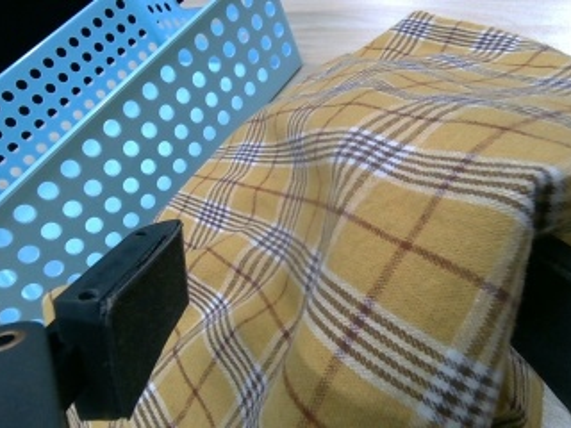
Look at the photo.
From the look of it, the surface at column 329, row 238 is 7.7 centimeters from the camera.
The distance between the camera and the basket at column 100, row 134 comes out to 20.7 centimeters.
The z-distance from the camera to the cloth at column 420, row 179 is 7.1 centimeters.
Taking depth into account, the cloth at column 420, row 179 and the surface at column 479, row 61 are 12.5 centimeters apart.
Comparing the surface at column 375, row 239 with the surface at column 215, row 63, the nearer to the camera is the surface at column 375, row 239.
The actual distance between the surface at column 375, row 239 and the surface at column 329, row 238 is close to 1.2 centimeters.
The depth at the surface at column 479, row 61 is 16.4 centimeters.
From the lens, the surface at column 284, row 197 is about 13.5 centimeters away.
